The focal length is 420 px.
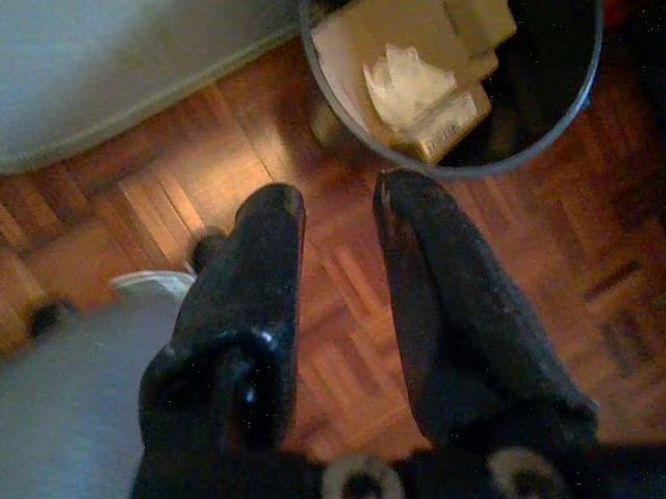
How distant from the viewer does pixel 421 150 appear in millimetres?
489

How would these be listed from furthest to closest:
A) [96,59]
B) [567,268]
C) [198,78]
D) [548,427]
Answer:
1. [567,268]
2. [198,78]
3. [96,59]
4. [548,427]

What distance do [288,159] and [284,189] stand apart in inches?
22.56

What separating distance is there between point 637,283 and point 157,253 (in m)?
0.84

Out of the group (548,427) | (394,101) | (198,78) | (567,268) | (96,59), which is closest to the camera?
(548,427)

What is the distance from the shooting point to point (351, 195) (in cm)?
66.0

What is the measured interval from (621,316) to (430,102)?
0.58 metres

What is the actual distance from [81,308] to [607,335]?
2.919ft

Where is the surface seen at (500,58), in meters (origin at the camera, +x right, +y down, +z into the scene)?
(0.206, -0.231, 0.508)

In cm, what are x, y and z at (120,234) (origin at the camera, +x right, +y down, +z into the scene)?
(-30.2, -1.9, 60.0)

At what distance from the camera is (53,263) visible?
582mm

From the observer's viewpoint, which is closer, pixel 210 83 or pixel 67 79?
pixel 67 79

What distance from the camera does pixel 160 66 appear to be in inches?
20.81

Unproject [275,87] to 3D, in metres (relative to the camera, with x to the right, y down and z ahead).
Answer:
(-0.084, -0.239, 0.625)

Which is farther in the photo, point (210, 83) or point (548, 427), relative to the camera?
point (210, 83)

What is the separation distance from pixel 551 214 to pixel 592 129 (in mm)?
172

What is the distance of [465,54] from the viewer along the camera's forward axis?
0.52 metres

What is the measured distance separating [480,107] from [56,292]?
2.032 ft

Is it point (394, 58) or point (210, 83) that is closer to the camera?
point (394, 58)

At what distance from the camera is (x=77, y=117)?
52.3 cm

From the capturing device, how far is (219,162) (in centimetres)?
62.2

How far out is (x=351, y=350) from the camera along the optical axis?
0.67 meters

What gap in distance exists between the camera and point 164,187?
1.993 feet
